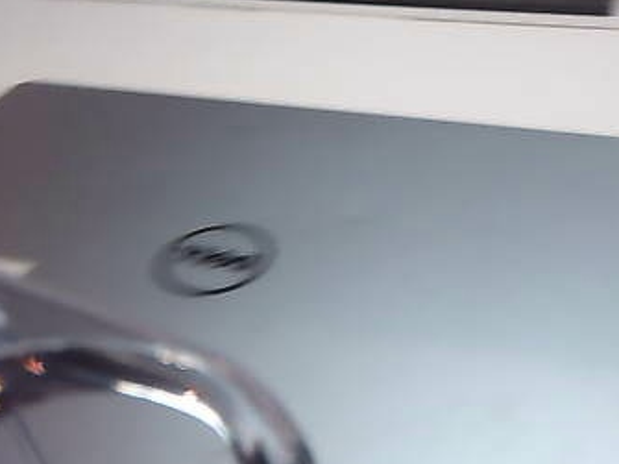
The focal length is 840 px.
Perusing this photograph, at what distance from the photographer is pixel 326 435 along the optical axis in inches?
9.33

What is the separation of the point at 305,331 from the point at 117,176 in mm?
131

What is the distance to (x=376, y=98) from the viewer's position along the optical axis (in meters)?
0.438

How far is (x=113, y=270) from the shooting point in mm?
310

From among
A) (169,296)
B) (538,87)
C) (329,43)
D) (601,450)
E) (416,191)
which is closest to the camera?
(601,450)

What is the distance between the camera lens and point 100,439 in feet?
0.814

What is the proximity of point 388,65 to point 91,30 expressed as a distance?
20.0 cm

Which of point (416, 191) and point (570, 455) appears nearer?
point (570, 455)

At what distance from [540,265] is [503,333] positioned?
3.7 centimetres

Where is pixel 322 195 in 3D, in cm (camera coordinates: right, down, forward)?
(0.5, -1.5, 33.3)

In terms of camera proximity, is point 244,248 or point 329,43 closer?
point 244,248

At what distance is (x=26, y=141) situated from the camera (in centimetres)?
39.4

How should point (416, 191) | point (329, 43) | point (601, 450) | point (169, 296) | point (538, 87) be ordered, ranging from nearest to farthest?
point (601, 450) < point (169, 296) < point (416, 191) < point (538, 87) < point (329, 43)

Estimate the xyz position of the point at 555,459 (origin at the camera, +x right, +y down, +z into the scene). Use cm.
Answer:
(6.6, 6.1, 22.0)

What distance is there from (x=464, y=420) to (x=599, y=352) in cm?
4.9

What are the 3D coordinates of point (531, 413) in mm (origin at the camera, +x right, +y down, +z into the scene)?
(63, 52, 233)

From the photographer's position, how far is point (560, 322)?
26.0 centimetres

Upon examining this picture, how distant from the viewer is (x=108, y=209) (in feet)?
1.120

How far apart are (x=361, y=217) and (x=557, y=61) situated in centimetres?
19.6

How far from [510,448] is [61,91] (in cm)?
30.0

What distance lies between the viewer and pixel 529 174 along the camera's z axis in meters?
0.328

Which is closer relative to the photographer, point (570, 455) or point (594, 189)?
point (570, 455)

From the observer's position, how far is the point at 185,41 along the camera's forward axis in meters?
0.524
